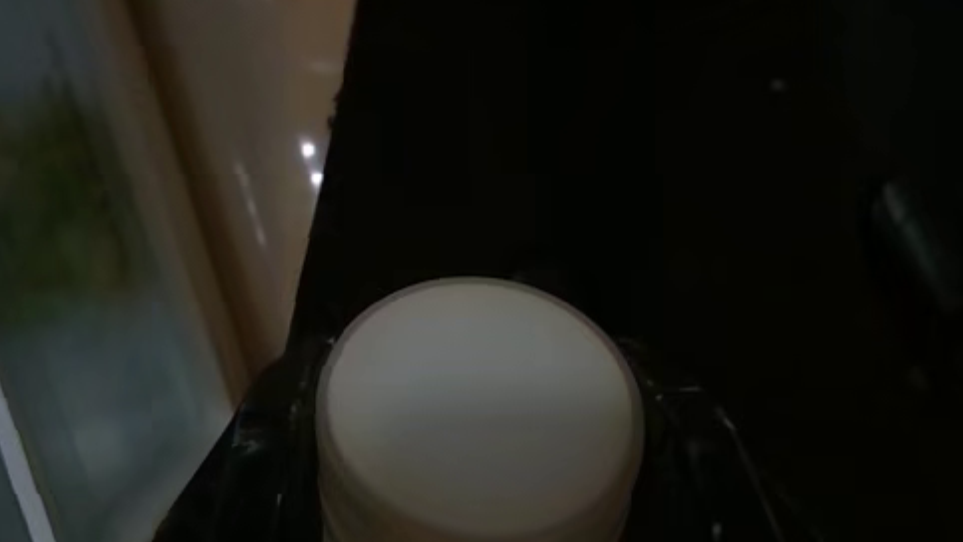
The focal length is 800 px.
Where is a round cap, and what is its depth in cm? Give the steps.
Pixel: (480, 409)
Edges: (320, 409), (638, 409)
Apparent span = 638 − 320 = 318 px
Actual span ≈ 3.3 cm
Distance from the camera = focal length × actual span ÷ apparent span = 800 × 3.3 ÷ 318 = 8.3 cm
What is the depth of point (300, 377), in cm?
8.8
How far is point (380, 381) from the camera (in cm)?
8.5
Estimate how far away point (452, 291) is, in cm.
9.5
